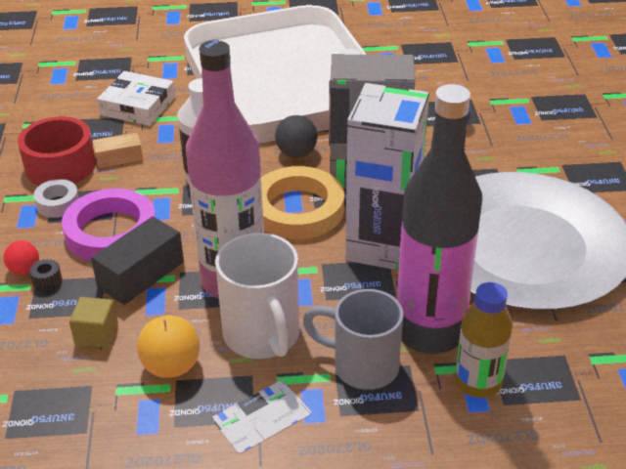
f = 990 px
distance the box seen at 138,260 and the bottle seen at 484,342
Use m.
0.394 metres.
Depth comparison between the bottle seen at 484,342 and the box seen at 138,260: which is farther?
The box.
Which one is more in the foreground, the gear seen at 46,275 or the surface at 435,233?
The surface at 435,233.
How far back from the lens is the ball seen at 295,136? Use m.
1.280 metres.
